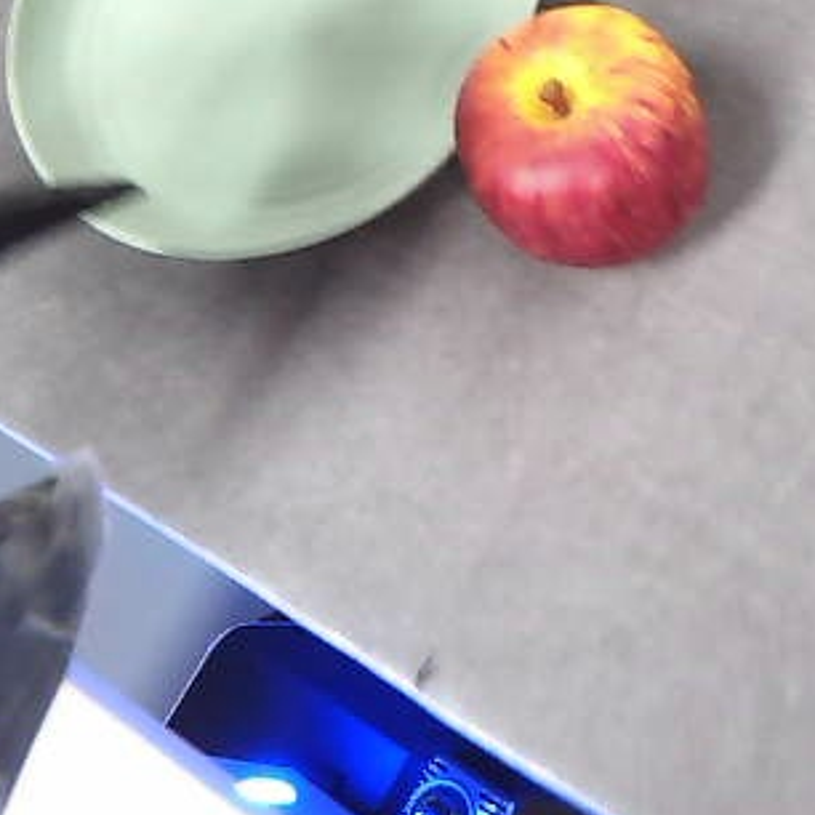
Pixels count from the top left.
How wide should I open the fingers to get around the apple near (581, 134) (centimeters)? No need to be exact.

The true width of the apple near (581, 134) is 7 cm.

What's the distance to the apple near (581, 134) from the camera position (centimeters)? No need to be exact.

From the viewpoint of this photo, the apple near (581, 134) is 32 cm away.

